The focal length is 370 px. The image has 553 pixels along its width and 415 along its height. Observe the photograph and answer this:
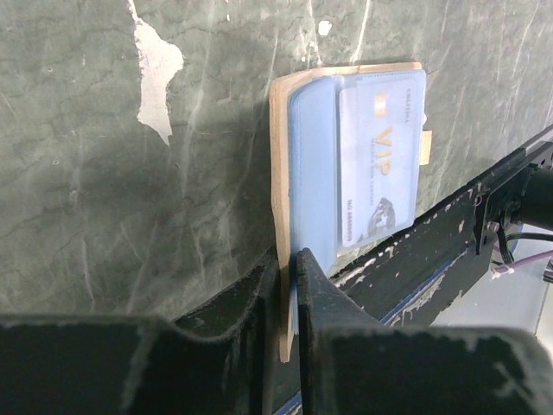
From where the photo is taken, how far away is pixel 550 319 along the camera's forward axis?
0.874m

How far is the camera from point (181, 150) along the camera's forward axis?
5.54 inches

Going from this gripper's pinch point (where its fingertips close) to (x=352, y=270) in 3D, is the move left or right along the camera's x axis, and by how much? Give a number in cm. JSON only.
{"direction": "right", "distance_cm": 4.3}

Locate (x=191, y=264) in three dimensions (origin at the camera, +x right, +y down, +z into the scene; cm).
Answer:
(-3.5, 2.3, 15.7)

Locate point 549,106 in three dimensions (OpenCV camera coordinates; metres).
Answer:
(0.320, -0.118, 0.411)

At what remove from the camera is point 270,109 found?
16.0 centimetres

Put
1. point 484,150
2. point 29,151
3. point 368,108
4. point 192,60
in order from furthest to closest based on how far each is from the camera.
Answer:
point 484,150
point 368,108
point 192,60
point 29,151

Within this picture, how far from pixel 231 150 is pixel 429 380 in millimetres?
134

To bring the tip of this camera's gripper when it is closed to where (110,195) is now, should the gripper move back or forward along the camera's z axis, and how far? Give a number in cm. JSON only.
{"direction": "back", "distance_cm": 2.0}

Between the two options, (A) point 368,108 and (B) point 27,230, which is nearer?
(B) point 27,230

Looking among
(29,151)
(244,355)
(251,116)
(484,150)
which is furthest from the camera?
(484,150)

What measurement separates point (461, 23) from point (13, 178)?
0.865 ft

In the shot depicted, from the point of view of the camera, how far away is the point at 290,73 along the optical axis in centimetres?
16.2

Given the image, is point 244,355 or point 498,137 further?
point 498,137

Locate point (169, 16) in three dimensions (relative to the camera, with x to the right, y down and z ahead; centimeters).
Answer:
(-3.5, -6.3, 12.6)

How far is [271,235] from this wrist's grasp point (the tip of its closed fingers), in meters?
0.034

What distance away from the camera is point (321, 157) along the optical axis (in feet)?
0.577

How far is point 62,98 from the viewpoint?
11.3cm

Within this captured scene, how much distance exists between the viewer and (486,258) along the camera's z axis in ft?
1.257

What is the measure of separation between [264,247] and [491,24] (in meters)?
0.245

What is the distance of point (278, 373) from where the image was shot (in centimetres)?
20.7

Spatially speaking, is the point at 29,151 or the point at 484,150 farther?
the point at 484,150

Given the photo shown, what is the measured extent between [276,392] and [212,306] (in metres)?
0.146

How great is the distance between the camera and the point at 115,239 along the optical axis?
13.4 centimetres

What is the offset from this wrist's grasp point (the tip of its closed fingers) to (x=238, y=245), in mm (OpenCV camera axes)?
(-22, -1, 21)

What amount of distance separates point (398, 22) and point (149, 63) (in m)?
0.142

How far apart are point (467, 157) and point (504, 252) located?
0.112 m
